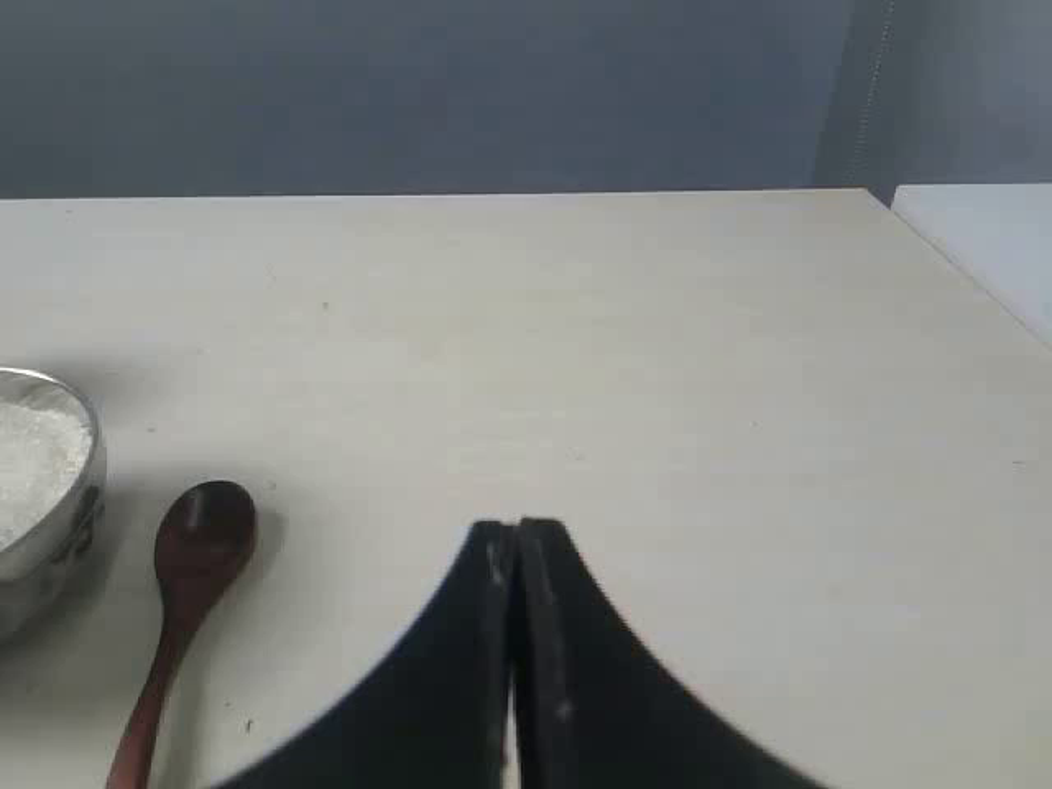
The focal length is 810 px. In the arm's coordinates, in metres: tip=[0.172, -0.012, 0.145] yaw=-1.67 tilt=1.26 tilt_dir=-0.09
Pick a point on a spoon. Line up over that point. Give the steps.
Spoon: pixel (206, 535)
Where the gripper would land: below the picture
Error right in the picture ~ -0.128 m
Error up in the picture ~ 0.144 m
Picture right, in the arm's axes = (cos(yaw), sin(yaw)) = (cos(-1.67), sin(-1.67)) = (-0.099, -0.995)
Picture up, in the arm's axes = (-sin(yaw), cos(yaw)) = (0.995, -0.099)
Move = error right * picture right + error up * picture up = -0.128 * (-0.099, -0.995) + 0.144 * (0.995, -0.099) = (0.156, 0.113) m
Goal = tip + move = (0.172, -0.012) + (0.156, 0.113) = (0.328, 0.101) m
Length of the move = sqrt(0.156**2 + 0.113**2) = 0.193 m
Already lined up (within 0.02 m)? 0.193 >= 0.02, so no
